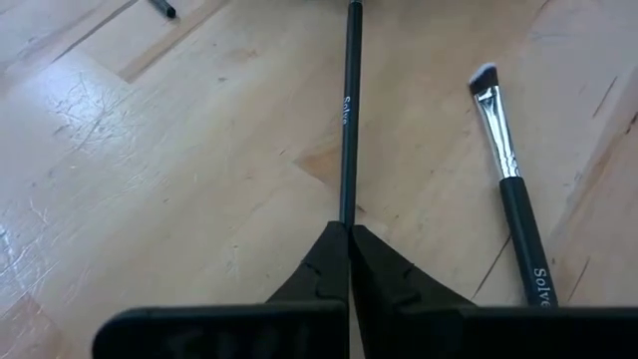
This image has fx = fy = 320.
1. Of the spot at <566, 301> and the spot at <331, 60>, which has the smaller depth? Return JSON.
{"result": "spot at <566, 301>"}
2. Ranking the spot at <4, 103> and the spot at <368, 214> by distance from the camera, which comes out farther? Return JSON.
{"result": "spot at <4, 103>"}
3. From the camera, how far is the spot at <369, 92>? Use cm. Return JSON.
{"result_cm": 14.7}
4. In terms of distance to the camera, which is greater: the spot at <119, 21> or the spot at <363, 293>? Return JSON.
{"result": "spot at <119, 21>"}
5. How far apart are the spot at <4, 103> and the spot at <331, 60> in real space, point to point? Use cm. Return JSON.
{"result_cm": 15.9}
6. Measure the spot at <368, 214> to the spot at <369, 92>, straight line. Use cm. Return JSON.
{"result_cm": 5.9}
